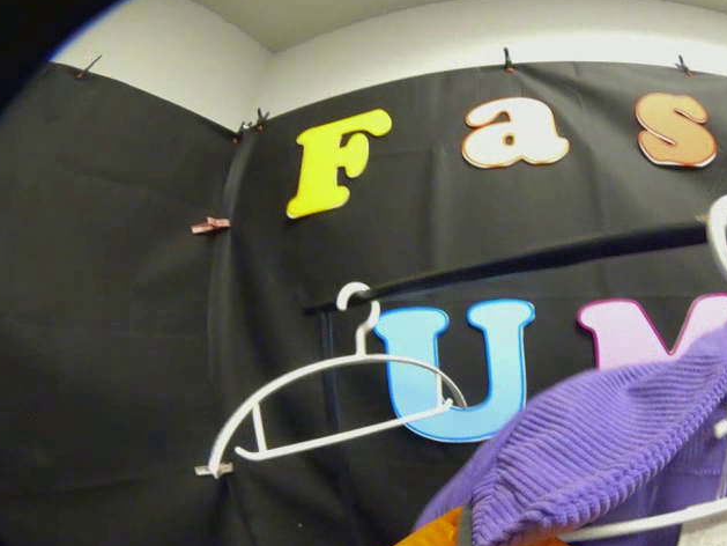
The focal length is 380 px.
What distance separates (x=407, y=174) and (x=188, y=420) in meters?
0.867

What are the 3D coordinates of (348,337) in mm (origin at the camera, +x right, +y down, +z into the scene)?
(-36, 157, 802)

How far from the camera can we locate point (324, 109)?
1.023 meters

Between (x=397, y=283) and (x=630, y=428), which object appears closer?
(x=630, y=428)

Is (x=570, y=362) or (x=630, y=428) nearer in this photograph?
(x=630, y=428)

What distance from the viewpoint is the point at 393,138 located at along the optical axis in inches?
34.38

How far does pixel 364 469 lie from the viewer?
74.4cm

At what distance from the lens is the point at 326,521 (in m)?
0.779

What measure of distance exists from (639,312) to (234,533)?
1205 mm

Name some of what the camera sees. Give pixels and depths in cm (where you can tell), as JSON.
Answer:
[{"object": "empty white hanger", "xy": [319, 410]}, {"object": "black rail", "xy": [618, 242], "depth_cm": 17.2}, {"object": "purple corduroy shirt", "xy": [618, 433], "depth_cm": 9.0}, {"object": "white price tag", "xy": [705, 541], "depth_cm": 6.8}]

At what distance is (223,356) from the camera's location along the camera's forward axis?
933mm

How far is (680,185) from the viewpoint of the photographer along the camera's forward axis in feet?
1.768

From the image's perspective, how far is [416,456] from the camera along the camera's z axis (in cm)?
69.1

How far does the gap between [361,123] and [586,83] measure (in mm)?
587

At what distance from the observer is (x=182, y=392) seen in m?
0.836

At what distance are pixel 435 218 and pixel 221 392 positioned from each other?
2.420 feet

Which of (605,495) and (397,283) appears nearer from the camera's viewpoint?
(605,495)

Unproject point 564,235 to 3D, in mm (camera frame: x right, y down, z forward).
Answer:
(381, -96, 639)
